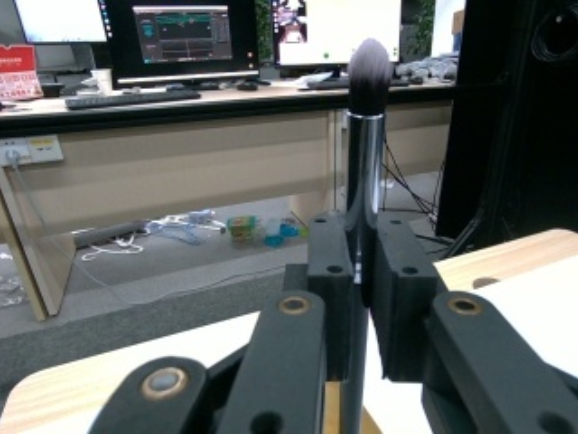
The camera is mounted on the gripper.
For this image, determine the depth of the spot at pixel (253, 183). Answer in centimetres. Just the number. 162.3
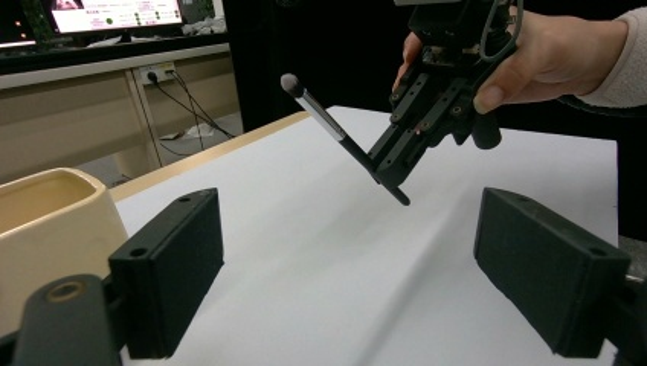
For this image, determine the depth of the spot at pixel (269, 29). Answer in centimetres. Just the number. 136.3
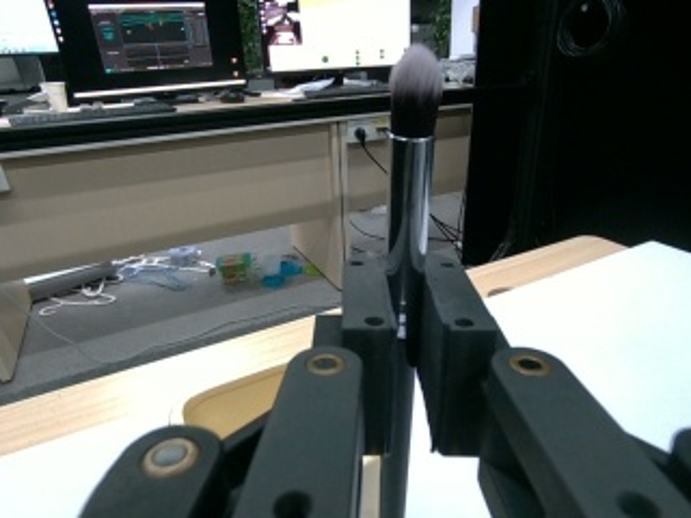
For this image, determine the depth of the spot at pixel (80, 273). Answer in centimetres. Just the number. 214.6
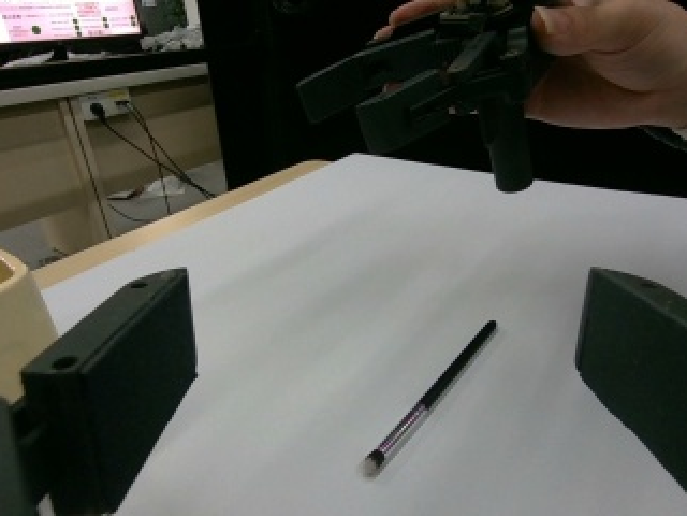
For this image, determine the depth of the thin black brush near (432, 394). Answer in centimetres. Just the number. 27.8
